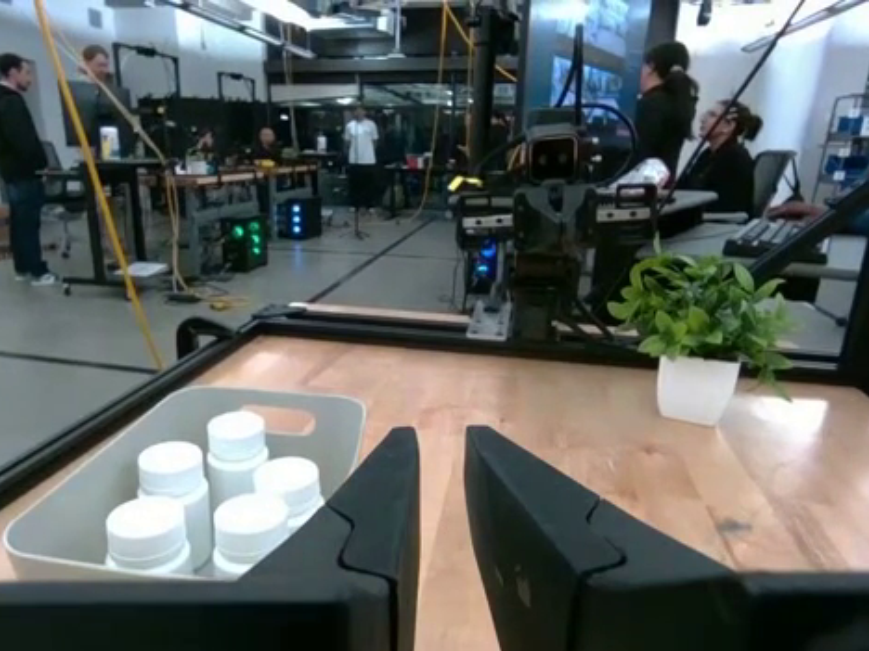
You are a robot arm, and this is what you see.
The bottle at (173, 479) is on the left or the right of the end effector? left
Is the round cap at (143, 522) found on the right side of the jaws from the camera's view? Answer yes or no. no
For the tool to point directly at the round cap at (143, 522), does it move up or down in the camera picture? down
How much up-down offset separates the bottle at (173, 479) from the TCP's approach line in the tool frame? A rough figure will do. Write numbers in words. down fourteen centimetres
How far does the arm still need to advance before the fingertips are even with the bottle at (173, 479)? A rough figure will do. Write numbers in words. twenty centimetres
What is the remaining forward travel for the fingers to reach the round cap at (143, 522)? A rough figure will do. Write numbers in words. fifteen centimetres
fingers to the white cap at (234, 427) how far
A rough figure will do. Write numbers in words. thirty centimetres
